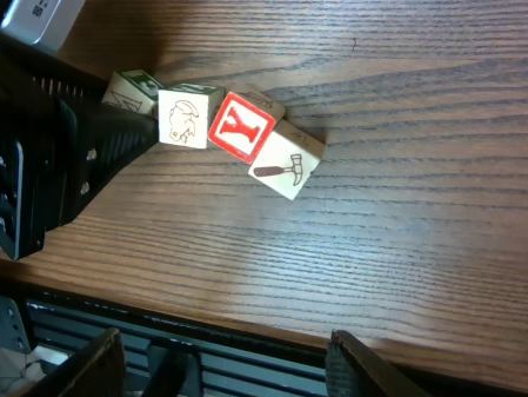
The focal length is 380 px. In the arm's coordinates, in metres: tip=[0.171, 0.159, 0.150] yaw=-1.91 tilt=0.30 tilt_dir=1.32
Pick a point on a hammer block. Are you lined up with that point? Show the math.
Hammer block: pixel (291, 154)
Going straight down, the gripper lands at: (295, 174)
Error right in the picture ≈ -0.003 m
Error up in the picture ≈ 0.009 m
Picture right, in the arm's axes = (cos(yaw), sin(yaw)) = (cos(-1.91), sin(-1.91)) = (-0.333, -0.943)
Picture up, in the arm's axes = (-sin(yaw), cos(yaw)) = (0.943, -0.333)
Move = error right * picture right + error up * picture up = -0.003 * (-0.333, -0.943) + 0.009 * (0.943, -0.333) = (0.009, 0.000) m
Goal = tip + move = (0.171, 0.159) + (0.009, 0.000) = (0.180, 0.159) m
Distance to move = sqrt(0.009^2 + 0.000^2) = 0.009 m
Lined up (within 0.02 m)? 0.009 < 0.02, so yes
